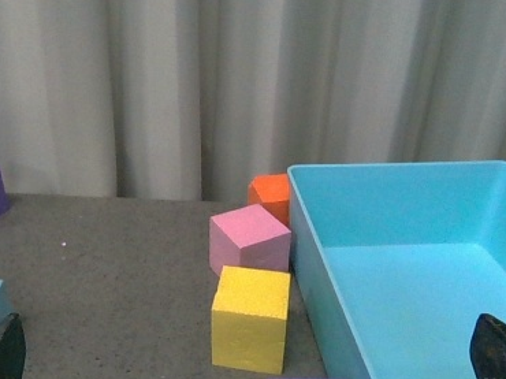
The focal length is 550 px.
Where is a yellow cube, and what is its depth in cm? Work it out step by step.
Position in the image: (250, 303)
Endpoints: (243, 369), (254, 269)
Apparent span = √((254 - 243)² + (369 - 269)²) = 101 px
Actual span ≈ 8.3 cm
Depth = focal length · actual span / apparent span = 550 · 8.3 / 101 = 45.2 cm
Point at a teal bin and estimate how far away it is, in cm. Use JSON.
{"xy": [408, 248], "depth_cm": 60.9}
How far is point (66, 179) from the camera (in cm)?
70.9
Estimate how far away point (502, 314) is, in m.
0.514
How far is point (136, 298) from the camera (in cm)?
53.9
